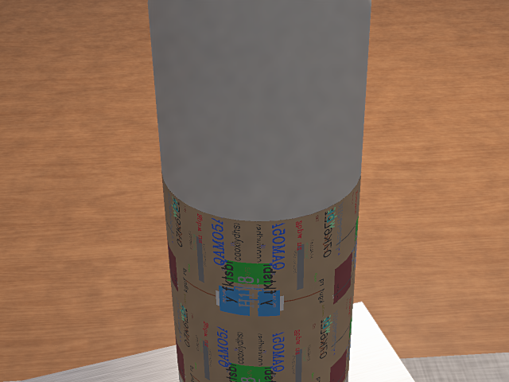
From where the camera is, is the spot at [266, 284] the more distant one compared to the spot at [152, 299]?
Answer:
nope
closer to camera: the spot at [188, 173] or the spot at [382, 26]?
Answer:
spot at [188, 173]
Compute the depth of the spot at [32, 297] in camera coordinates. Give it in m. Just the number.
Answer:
1.85
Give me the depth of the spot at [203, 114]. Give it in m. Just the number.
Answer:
0.33
